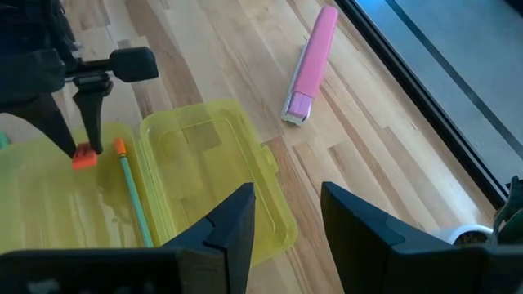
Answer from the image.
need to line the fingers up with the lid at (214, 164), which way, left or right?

Left.

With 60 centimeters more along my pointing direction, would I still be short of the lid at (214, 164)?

No.

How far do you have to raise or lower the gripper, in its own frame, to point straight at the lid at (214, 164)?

Down 9.0 centimeters.

